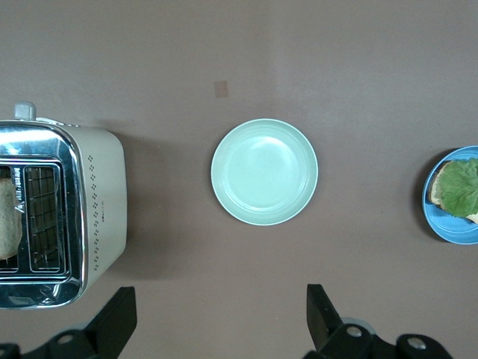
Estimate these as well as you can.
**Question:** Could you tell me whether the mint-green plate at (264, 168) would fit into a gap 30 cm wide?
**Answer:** Yes

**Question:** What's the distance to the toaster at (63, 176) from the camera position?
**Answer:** Approx. 36.2 cm

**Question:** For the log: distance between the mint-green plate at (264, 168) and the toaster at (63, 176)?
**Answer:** Approx. 32.9 cm

